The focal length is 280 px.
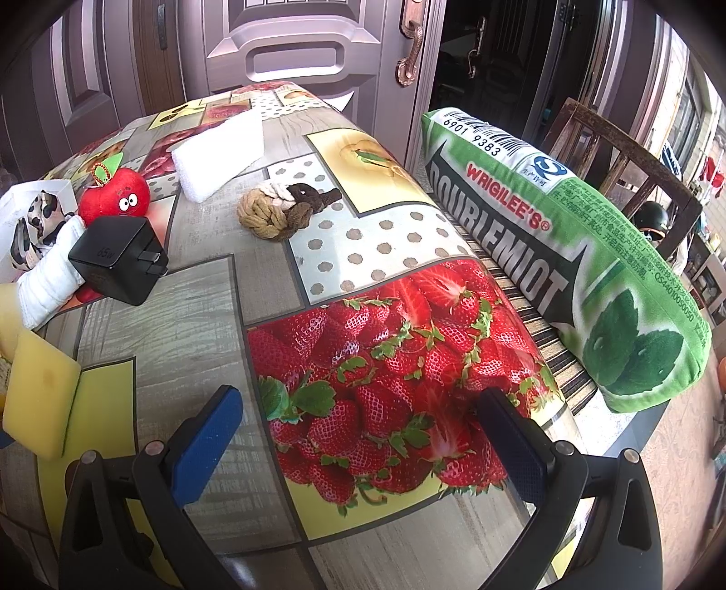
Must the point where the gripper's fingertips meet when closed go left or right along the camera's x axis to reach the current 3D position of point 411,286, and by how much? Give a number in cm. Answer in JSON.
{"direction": "right", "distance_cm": 2.6}

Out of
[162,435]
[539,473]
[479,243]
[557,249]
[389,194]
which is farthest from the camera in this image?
[479,243]

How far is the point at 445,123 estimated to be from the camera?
16.79 inches

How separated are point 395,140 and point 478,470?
1.059 m

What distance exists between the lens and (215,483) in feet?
0.280

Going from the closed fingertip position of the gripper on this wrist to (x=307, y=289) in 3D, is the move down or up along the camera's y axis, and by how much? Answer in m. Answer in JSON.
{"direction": "up", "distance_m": 0.046}

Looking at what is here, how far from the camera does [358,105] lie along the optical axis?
75.1 centimetres

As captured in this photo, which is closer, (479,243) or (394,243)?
(394,243)

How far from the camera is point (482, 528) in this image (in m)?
0.078

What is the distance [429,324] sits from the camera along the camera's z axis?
13.3 cm

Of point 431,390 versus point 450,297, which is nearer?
point 431,390

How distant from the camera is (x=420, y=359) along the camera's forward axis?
12.3cm

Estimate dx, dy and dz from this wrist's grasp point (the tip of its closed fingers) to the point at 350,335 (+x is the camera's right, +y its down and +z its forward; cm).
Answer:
(-0.5, -2.4, 0.1)

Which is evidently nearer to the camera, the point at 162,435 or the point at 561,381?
the point at 162,435

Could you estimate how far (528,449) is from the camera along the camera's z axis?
2.58 inches

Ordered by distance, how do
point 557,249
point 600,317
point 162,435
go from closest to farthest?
point 162,435 → point 600,317 → point 557,249

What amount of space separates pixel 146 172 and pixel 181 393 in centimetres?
27.8

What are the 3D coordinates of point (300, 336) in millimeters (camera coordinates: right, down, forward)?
(-28, 14, 130)

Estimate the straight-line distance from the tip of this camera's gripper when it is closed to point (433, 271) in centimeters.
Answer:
7.2

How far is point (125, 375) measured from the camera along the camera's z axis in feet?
0.349

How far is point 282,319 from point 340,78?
2.899 ft

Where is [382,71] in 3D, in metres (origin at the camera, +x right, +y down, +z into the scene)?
(0.074, -0.755, 0.659)

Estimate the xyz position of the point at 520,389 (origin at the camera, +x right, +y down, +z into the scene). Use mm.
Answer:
(75, 38, 111)

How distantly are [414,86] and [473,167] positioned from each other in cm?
60.1

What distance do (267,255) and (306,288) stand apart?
3.6 centimetres

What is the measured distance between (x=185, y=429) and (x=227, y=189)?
0.651 ft

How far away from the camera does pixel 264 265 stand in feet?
0.508
